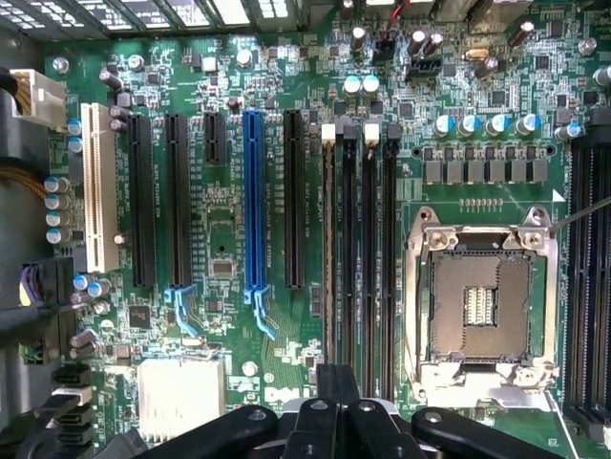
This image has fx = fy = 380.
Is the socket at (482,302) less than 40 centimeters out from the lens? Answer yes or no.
Yes.
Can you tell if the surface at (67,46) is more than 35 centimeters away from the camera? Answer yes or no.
No.
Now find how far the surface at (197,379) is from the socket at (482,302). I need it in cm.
Roughly 15.5 centimeters.
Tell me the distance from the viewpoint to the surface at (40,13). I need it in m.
Roughly 0.176 meters.
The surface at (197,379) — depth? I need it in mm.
Roughly 199 millimeters.
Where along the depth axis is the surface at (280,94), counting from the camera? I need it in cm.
Roughly 19.6 centimeters.
